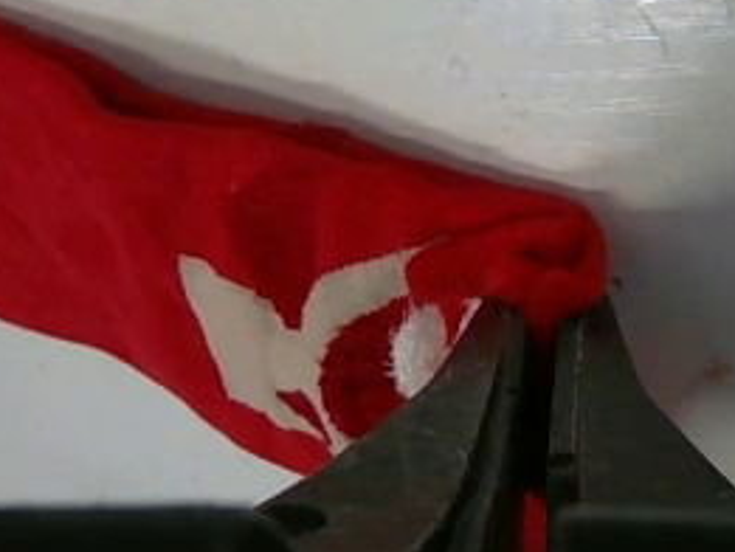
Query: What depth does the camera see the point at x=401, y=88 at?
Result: Approximately 14.6 cm.
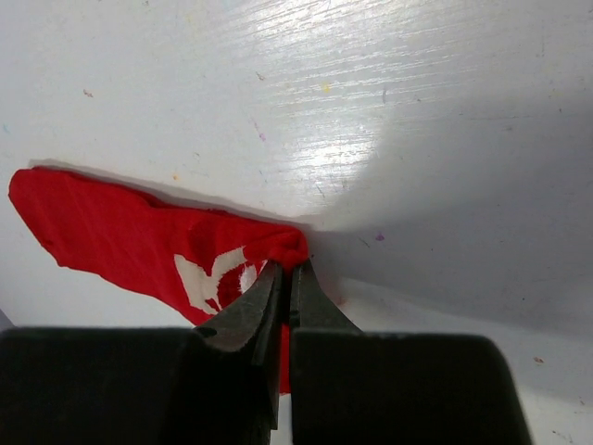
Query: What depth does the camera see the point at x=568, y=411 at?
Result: Approximately 12.7 cm.
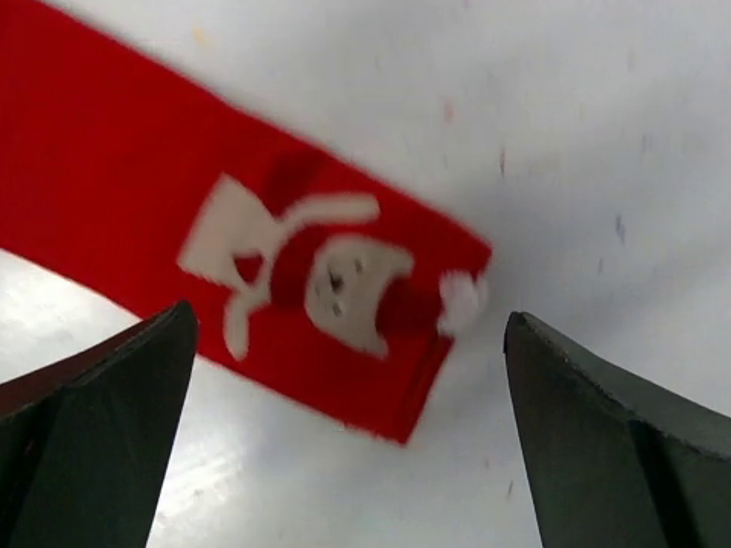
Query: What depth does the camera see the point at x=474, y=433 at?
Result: Approximately 23.1 cm.
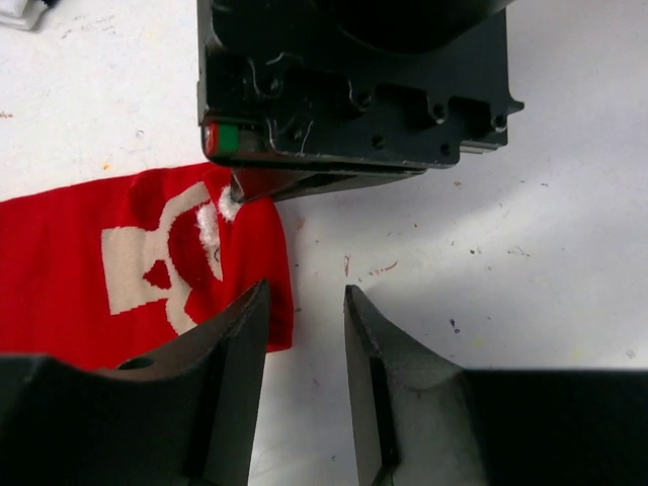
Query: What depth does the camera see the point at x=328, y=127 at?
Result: Approximately 8.2 cm.
